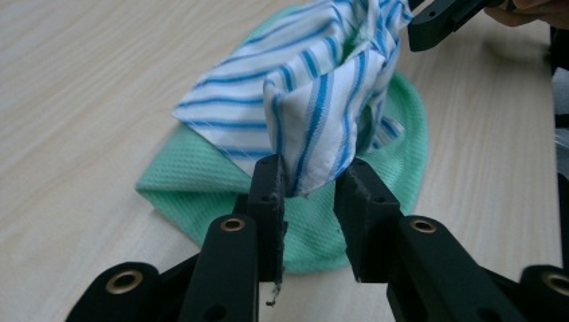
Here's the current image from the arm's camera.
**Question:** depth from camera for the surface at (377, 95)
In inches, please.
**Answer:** 4.5 in

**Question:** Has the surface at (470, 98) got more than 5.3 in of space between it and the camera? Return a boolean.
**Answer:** true

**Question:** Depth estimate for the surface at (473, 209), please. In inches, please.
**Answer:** 6.9 in

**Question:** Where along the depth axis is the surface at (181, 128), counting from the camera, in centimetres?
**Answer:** 14.2 cm

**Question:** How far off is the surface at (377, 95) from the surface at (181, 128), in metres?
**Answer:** 0.092 m

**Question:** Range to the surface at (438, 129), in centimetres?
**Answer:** 20.6 cm

